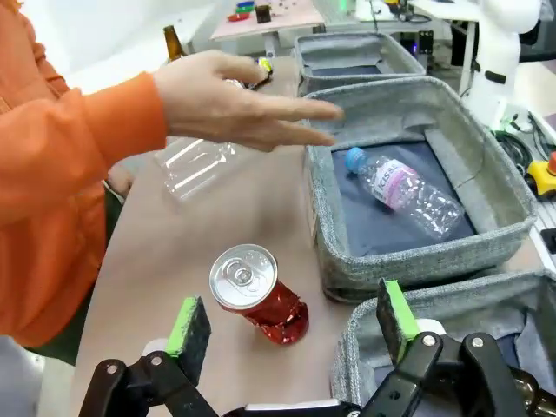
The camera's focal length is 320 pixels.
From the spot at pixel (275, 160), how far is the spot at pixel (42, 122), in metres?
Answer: 0.356
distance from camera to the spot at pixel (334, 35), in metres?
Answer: 0.663
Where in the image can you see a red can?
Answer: (256, 296)
